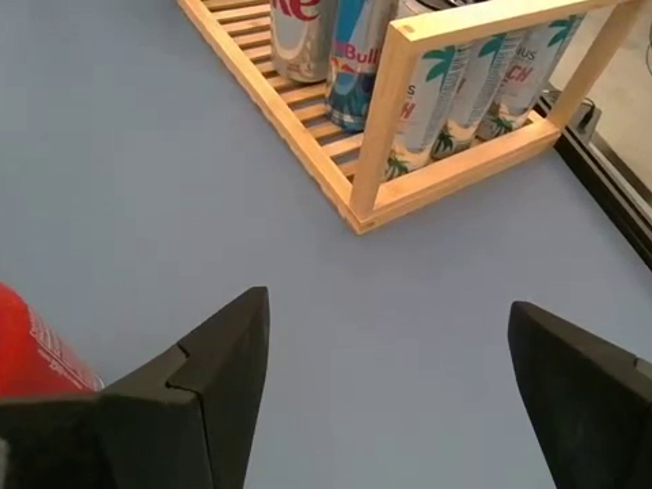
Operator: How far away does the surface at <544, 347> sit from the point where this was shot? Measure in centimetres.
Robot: 9.2
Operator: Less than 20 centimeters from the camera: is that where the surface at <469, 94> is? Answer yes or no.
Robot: No
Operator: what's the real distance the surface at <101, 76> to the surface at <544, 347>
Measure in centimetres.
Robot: 46.8
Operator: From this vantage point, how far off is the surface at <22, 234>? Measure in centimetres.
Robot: 32.5
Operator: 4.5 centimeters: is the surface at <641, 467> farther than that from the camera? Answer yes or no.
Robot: Yes
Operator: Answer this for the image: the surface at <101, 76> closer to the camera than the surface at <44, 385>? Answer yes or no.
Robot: No
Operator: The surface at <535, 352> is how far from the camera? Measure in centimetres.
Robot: 9.4
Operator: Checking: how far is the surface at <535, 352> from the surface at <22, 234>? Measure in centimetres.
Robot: 34.8
